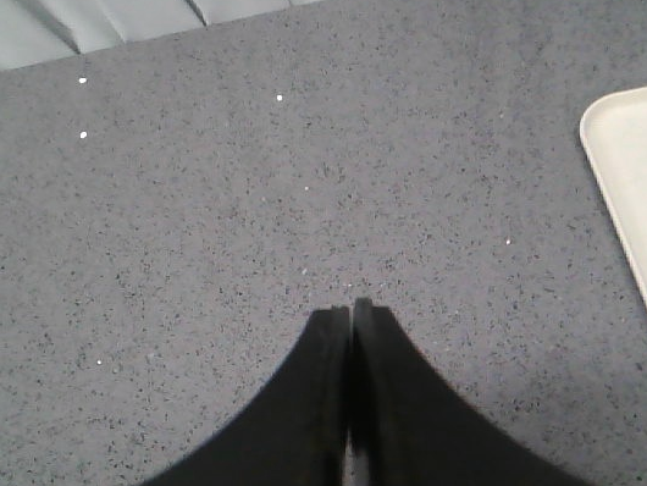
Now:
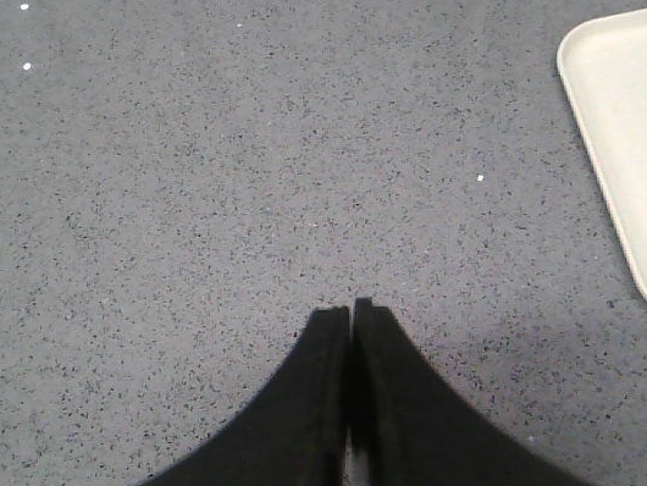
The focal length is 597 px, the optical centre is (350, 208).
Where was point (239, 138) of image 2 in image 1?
[279, 202]
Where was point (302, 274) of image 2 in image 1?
hidden
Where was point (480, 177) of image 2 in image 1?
[508, 241]
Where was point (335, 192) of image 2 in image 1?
[368, 253]
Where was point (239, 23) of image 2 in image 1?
[280, 96]
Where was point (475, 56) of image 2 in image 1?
[501, 127]
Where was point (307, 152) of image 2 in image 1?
[342, 215]
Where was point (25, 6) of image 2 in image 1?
[83, 80]
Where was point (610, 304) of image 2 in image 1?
[639, 366]
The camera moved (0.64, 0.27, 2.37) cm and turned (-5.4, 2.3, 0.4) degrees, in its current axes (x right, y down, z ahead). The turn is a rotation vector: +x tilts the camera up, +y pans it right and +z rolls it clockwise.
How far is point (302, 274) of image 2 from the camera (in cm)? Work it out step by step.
Match in image 1: hidden, so can't triangulate
Estimated depth ≈ 38.2 cm
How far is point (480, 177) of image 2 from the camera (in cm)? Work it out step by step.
Match in image 1: (508, 241)
Lens distortion: small
Corrected for the turn = (508, 241) rotated by (5.4, -2.3, -0.4) degrees = (483, 184)
Shift in y = 184 − 177 = 7 px, too small to triangulate
Estimated depth ≈ 39.2 cm
